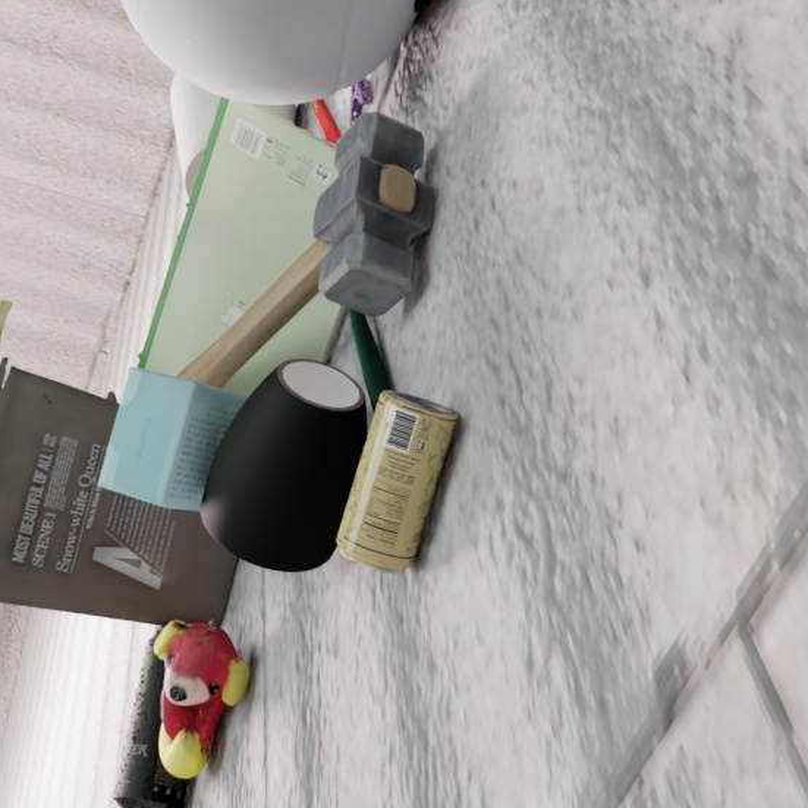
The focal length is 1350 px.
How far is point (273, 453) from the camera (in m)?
0.732
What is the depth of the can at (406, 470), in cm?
63.8
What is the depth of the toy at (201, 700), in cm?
94.2
